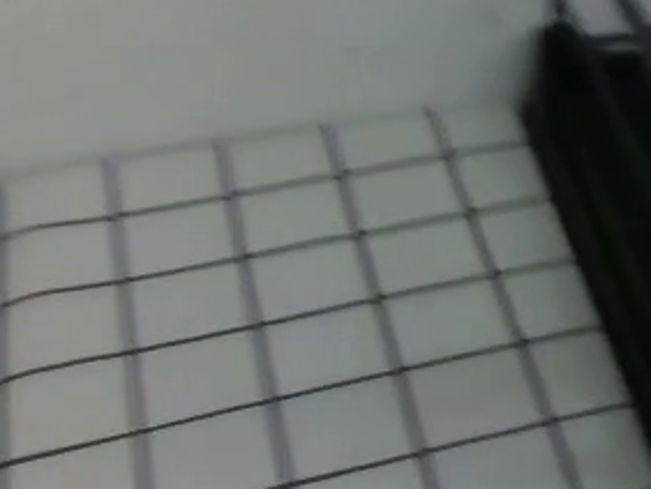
### distance camera the point at (111, 84)
(A) 0.620 m
(B) 0.380 m
(A) 0.620 m

### distance camera the point at (206, 61)
(A) 0.934 m
(B) 0.413 m
(C) 0.621 m
(D) 1.405 m
(C) 0.621 m

### distance camera the point at (398, 407)
(A) 0.300 m
(B) 0.548 m
(B) 0.548 m

### distance camera the point at (257, 81)
(A) 2.017 m
(B) 0.932 m
(C) 0.633 m
(D) 1.371 m
(C) 0.633 m

### distance camera the point at (562, 444)
(A) 0.529 m
(B) 1.757 m
(C) 3.201 m
(D) 0.964 m
(A) 0.529 m

### distance camera the point at (31, 356)
(A) 0.580 m
(B) 1.031 m
(A) 0.580 m

### distance camera the point at (259, 118)
(A) 0.648 m
(B) 1.295 m
(C) 0.162 m
(D) 0.324 m
(A) 0.648 m

### how far the point at (206, 61) from the point at (562, 444)
(A) 2.258 m
(B) 1.054 m
(C) 0.230 m
(D) 0.492 m
(C) 0.230 m

